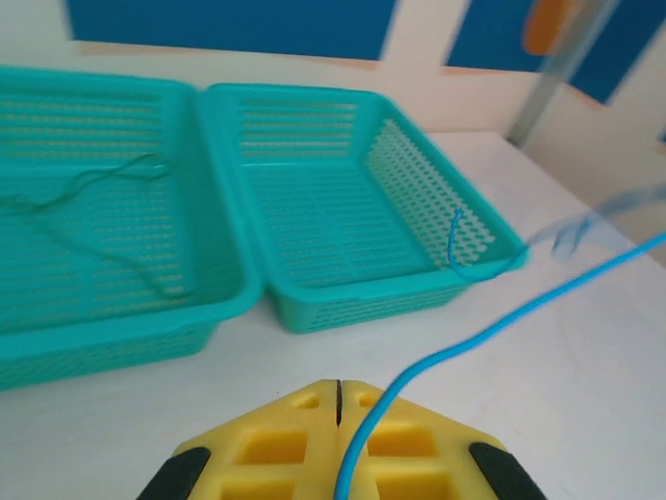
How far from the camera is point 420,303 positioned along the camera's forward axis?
41.9 centimetres

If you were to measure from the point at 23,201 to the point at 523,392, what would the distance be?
55.1 centimetres

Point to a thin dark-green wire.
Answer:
(114, 174)

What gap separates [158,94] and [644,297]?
2.250 ft

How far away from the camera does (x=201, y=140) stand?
423 millimetres

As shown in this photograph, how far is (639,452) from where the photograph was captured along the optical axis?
383 mm

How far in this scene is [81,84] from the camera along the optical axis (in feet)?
1.450

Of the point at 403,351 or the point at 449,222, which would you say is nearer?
the point at 403,351

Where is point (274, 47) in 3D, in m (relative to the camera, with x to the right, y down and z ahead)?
(-0.080, -0.273, 0.551)

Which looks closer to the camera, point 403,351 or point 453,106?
point 403,351

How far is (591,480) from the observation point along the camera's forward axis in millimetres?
352

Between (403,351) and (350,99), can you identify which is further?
(350,99)

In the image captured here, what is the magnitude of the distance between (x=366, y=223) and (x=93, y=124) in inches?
13.58

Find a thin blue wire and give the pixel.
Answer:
(469, 343)

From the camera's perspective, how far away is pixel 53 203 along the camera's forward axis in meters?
0.434

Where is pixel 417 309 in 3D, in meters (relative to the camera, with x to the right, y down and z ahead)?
(0.090, 0.065, 0.438)

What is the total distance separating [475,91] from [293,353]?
0.626 m

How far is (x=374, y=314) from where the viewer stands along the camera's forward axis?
39.8 cm

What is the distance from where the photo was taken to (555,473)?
349 millimetres
